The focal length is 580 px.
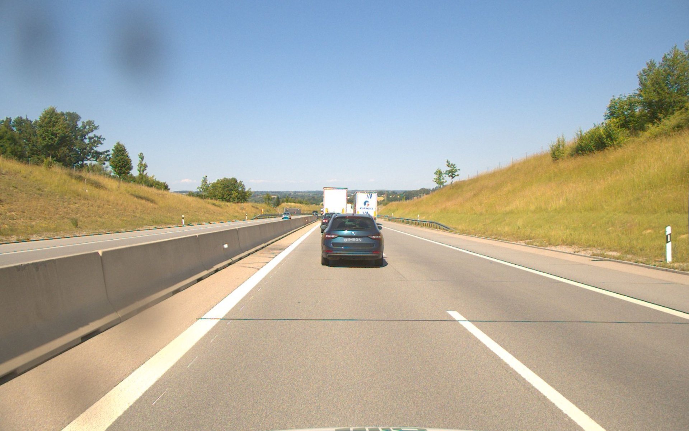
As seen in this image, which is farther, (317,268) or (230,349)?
(317,268)

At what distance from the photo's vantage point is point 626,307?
9.66 meters

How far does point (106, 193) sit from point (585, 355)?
63.1 m

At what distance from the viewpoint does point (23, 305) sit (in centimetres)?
608

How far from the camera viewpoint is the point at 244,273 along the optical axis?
14334 millimetres

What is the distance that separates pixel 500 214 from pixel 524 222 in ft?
29.2

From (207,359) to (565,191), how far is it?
116 feet

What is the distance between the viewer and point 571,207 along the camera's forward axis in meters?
33.4

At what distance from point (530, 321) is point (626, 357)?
7.05ft

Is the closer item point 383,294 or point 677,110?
point 383,294

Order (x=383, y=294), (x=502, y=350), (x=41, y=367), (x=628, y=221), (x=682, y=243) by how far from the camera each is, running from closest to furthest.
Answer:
(x=41, y=367) < (x=502, y=350) < (x=383, y=294) < (x=682, y=243) < (x=628, y=221)

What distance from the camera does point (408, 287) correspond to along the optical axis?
1191 cm

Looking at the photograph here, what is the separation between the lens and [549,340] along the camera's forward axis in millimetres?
7027

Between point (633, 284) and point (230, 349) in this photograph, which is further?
point (633, 284)

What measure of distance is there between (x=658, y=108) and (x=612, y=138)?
375 centimetres

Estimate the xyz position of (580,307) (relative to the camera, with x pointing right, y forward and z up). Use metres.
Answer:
(3.80, 9.56, -1.50)

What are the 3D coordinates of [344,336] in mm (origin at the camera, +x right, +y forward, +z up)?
(-73, 7094, -1450)

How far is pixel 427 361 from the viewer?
19.5 ft

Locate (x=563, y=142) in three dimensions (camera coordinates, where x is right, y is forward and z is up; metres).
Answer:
(19.45, 52.73, 6.04)

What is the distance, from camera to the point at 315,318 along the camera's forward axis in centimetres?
837

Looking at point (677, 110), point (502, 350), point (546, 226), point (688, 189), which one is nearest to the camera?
point (502, 350)

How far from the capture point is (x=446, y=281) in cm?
1300

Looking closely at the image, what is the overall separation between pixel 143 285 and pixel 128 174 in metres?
62.0
